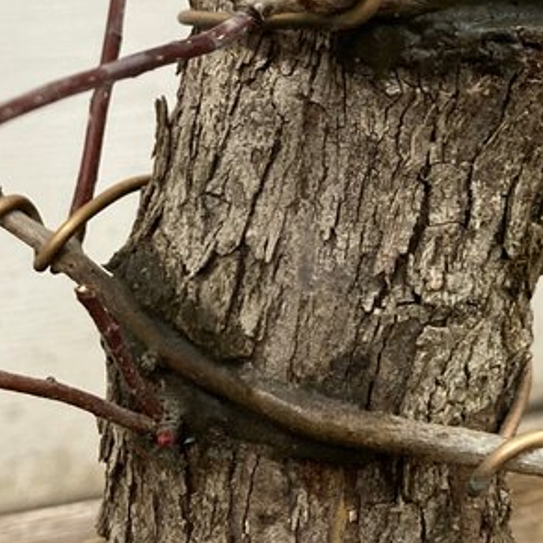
the copper wire located at (84,218) - width: 3 mm
the copper wire located at (84,218) depth value: 322 mm
